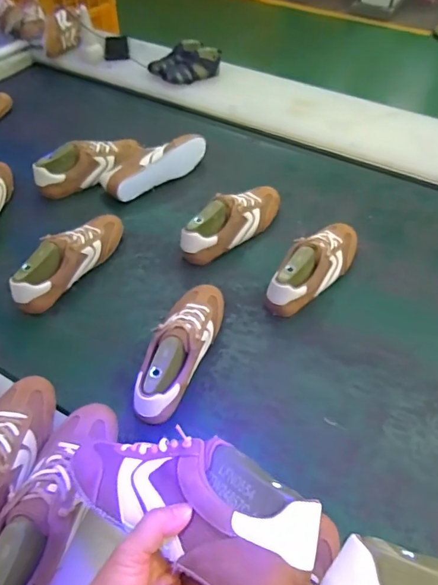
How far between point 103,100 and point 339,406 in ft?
3.695

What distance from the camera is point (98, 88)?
1.389 metres

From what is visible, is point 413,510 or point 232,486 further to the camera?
point 413,510

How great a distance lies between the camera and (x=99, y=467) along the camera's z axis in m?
0.401

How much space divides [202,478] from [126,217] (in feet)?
2.378

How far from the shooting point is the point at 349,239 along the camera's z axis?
0.874 metres

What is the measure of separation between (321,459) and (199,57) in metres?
1.082

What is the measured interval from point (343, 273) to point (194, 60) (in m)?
0.767

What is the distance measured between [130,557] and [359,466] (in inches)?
16.30

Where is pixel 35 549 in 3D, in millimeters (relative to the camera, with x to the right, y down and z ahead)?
(-184, 256, 456)

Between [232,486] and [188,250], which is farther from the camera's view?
[188,250]

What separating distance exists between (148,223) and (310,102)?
21.66 inches

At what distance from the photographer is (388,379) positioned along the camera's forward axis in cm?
72.6

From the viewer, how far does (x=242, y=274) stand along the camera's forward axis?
864 millimetres

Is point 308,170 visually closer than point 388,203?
No

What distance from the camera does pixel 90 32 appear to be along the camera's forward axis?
1.390 metres

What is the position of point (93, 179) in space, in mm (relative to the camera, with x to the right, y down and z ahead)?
(-285, -257, 1031)

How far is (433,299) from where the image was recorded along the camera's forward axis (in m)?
0.832

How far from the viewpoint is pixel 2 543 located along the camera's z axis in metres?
0.444

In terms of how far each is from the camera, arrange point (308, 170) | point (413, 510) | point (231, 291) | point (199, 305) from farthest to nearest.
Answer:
point (308, 170) > point (231, 291) > point (199, 305) > point (413, 510)

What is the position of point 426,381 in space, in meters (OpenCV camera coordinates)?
(0.332, 0.142, 0.728)

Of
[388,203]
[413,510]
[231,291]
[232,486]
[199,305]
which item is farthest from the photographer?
[388,203]

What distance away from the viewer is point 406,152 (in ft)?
3.566
